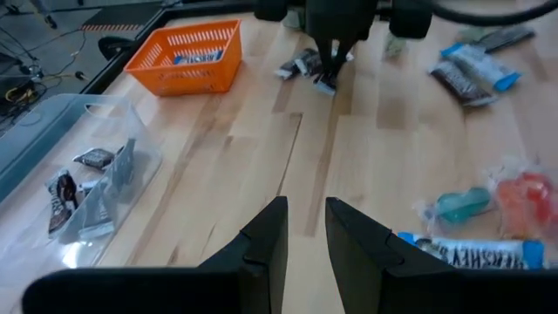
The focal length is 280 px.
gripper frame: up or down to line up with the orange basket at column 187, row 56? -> up
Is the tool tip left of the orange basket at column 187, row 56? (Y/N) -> N
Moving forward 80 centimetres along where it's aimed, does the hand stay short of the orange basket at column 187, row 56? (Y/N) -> N
